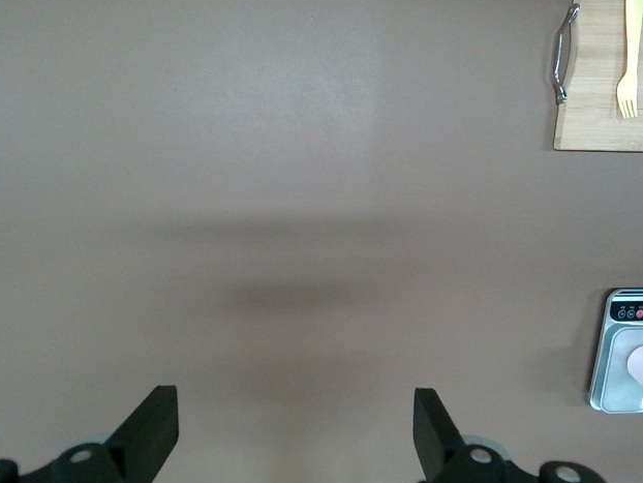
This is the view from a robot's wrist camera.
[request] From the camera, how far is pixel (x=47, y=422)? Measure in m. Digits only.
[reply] 0.588
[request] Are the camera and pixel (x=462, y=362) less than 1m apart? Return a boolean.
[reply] True
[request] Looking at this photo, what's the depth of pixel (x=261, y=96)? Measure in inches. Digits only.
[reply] 20.0
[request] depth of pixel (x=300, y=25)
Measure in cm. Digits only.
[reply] 49.2
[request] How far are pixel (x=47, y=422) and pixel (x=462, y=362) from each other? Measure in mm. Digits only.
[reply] 631
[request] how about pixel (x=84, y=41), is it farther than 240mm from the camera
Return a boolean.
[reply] True
